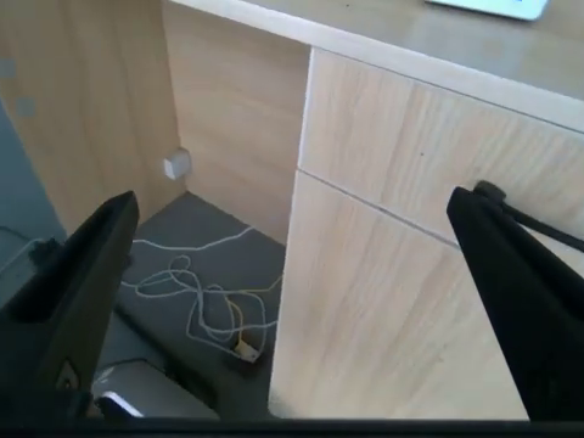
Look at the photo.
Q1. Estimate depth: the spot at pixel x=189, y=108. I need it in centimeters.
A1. 126.9cm from the camera.

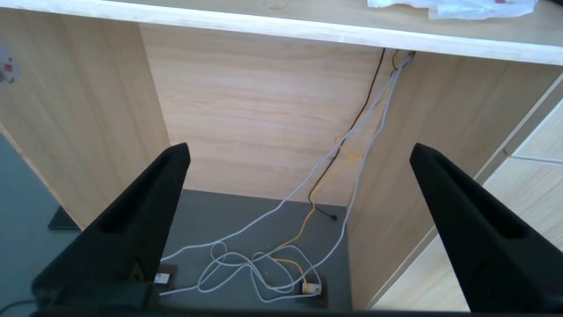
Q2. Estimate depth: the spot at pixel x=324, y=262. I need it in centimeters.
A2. 120.9cm from the camera.

